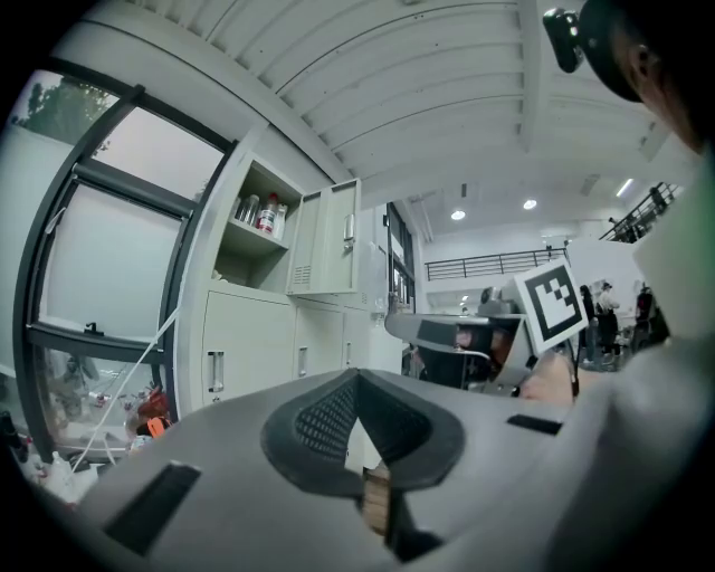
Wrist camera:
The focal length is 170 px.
Input: How far into the scene is the spot at pixel column 400, row 253, counting from the camera? (in feet) Answer in JSON.
Output: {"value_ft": 15.3}
Input: i need the depth for the spot at pixel column 482, row 389
(in feet) Answer in JSON.
Output: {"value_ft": 0.4}
Input: I'd like the distance from the camera to the open door at column 336, row 240. (in feet) Answer in JSON.
Output: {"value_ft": 1.8}
Input: Tell me the distance from the viewpoint to the spot at pixel column 459, row 269. (in feet) Answer in JSON.
Output: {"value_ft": 19.3}
Input: The spot at pixel column 381, row 182 is how far from the camera? (in feet) Answer in JSON.
Output: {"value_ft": 5.4}
